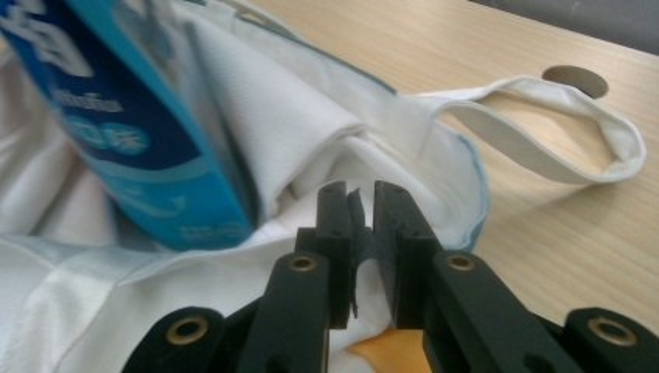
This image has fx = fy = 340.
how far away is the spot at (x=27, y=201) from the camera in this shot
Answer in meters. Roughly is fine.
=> 0.20 m, roughly.
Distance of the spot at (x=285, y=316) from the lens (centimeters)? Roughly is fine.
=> Roughly 6 cm from the viewpoint.
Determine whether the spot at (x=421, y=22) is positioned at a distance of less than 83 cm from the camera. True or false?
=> True.
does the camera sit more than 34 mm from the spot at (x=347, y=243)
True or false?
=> True.
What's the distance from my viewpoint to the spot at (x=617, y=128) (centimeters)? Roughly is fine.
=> The camera is 23 cm from the spot at (x=617, y=128).
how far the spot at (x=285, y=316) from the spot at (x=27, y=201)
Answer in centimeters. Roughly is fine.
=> Roughly 23 cm.
